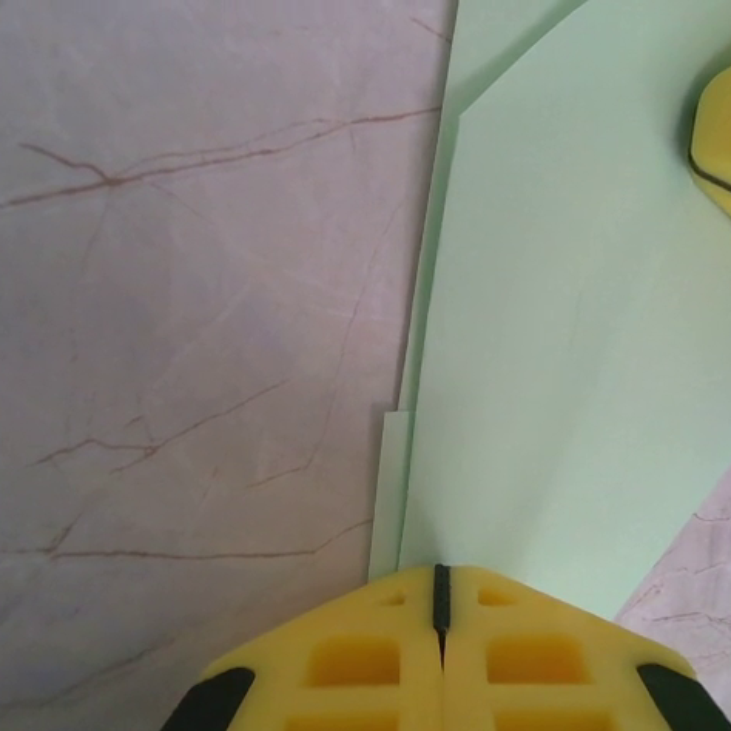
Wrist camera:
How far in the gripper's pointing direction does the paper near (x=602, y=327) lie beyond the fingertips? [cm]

2.8

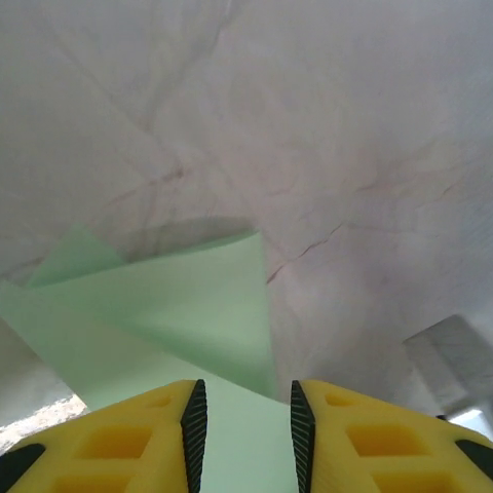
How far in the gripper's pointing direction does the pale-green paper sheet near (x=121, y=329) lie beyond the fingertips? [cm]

2.8

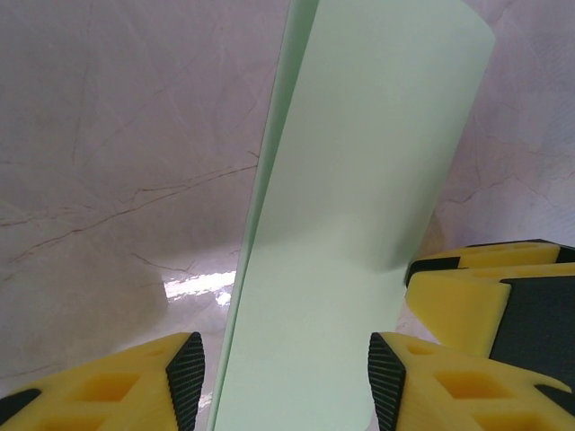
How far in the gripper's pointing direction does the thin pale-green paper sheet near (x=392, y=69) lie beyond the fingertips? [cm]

6.7

